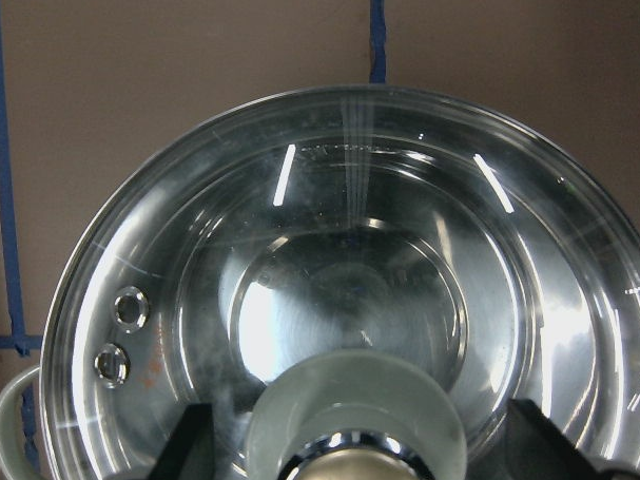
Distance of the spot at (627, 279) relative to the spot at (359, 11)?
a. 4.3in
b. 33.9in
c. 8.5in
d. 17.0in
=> c
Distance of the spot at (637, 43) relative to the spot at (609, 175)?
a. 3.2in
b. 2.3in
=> a
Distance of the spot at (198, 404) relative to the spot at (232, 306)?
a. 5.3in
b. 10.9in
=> a
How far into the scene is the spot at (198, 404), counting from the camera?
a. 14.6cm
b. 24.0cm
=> a
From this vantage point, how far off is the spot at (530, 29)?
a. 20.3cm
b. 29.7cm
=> b
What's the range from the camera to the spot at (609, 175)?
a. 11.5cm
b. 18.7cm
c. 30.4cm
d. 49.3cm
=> c
